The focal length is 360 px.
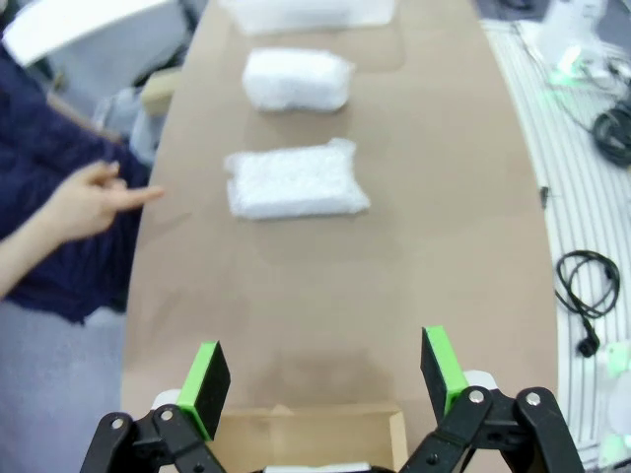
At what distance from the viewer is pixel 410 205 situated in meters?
0.468

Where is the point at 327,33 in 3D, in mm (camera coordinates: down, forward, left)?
(-391, 591, -15)

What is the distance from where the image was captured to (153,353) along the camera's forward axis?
1.444 ft

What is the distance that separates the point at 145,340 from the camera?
0.447m

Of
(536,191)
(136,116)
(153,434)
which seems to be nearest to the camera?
(153,434)

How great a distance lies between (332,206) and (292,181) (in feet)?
0.193

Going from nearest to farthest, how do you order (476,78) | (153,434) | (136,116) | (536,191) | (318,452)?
(153,434) → (318,452) → (536,191) → (476,78) → (136,116)

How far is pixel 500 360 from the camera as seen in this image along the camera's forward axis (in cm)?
39.4

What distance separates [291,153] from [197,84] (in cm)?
28.5

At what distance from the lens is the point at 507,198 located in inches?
18.01

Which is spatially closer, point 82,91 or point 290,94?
point 290,94

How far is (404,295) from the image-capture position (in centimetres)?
43.3

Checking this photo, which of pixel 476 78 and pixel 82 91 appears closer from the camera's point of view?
pixel 476 78

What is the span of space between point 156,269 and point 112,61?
2.378m

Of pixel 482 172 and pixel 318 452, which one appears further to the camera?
pixel 482 172

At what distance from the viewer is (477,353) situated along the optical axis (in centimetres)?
40.1

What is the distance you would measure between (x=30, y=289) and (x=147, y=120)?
140.3cm

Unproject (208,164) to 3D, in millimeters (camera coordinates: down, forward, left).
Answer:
(-120, 523, 170)

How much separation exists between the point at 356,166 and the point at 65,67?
2.790 metres

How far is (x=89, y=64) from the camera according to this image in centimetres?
206.6

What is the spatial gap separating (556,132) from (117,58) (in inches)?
102.96

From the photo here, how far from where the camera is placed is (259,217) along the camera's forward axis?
0.468 meters

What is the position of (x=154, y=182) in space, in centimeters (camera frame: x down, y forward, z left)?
(-9.5, 52.4, 26.3)
